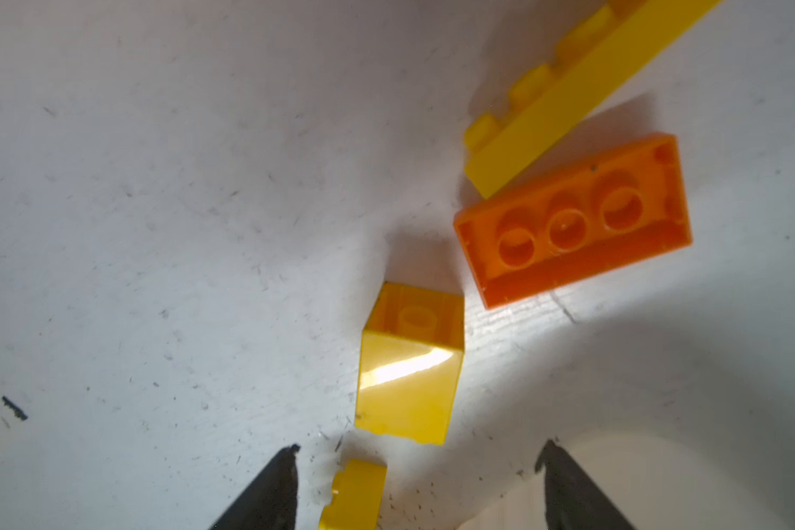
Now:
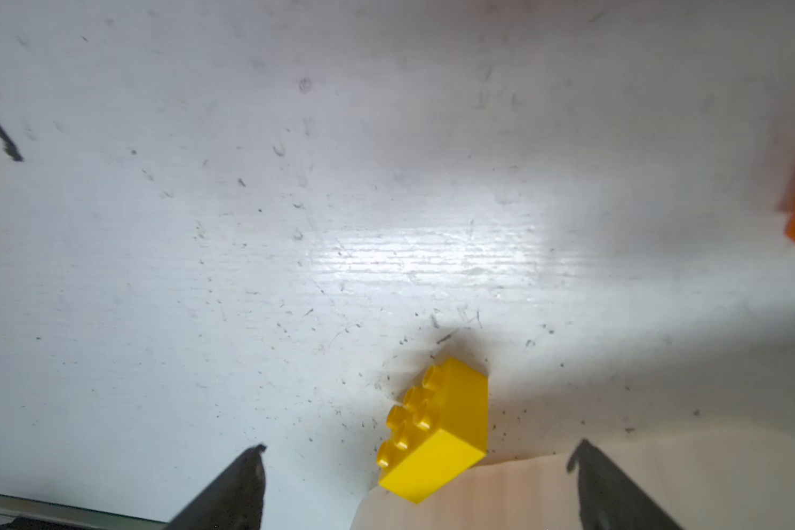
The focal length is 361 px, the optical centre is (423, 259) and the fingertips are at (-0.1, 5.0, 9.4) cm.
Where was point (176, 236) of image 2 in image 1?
[133, 435]
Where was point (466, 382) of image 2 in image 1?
[367, 475]
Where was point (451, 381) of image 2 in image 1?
[346, 481]
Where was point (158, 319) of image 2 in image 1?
[145, 502]
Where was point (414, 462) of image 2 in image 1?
out of view
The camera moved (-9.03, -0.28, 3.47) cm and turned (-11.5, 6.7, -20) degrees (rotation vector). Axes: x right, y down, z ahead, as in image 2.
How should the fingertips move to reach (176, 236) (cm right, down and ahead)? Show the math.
In image 1: (133, 435)
Lens distortion: small
Corrected for the turn = (133, 435) rotated by (11.5, -6.7, 20) degrees = (39, 248)
Disparity in x = 39 - 176 = -137 px
Pixels from centre = 39 - 423 = -384 px
Depth = (focal length × move right - pixels from centre × move ahead) / disparity = (361 × (-9.03) - (-384) × 3.47) / (-137) = (-3259.83 - (-1332.48)) / (-137) = -1927.35 / (-137) = 14.1 cm
Right of the camera = (x - centre x) × depth / focal length = (176 - 423) × 14.1 / 361 = -9.6 cm
Down from the camera = (y - centre y) × depth / focal length = (236 - 259) × 14.1 / 361 = -0.9 cm
Offset = (right, down, depth) - fingertips = (-9.6, -0.9, 14.1) - (-0.1, 5.0, 9.4) = (-9.5, -5.9, 4.7) cm
Is that point where the fingertips would close? no
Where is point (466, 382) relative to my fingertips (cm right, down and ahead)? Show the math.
In image 1: (367, 475)
Lens distortion: small
Corrected for the turn = (367, 475) rotated by (11.5, -6.7, 20) degrees = (275, 356)
Disparity in x = 275 - 466 = -191 px
Pixels from centre = 275 - 423 = -148 px
Depth = (focal length × move right - pixels from centre × move ahead) / disparity = (361 × (-9.03) - (-148) × 3.47) / (-191) = (-3259.83 - (-513.56)) / (-191) = -2746.27 / (-191) = 14.4 cm
Right of the camera ≈ 1.7 cm
Down from the camera ≈ 4.6 cm
Offset = (right, down, depth) - fingertips = (1.7, 4.6, 14.4) - (-0.1, 5.0, 9.4) = (1.8, -0.4, 5.0) cm
Is that point where the fingertips would close? no
